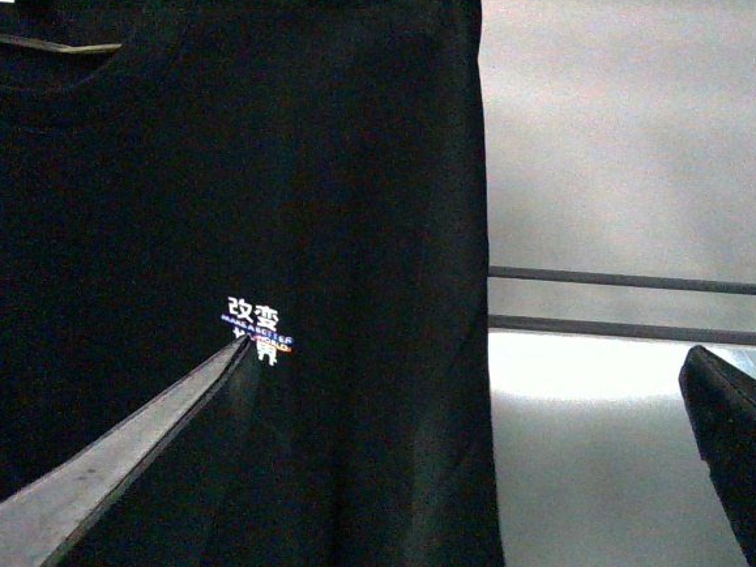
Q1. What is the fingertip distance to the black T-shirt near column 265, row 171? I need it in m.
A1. 0.159

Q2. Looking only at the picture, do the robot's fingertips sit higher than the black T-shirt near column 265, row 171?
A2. no

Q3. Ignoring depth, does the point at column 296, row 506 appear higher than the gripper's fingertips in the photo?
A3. no

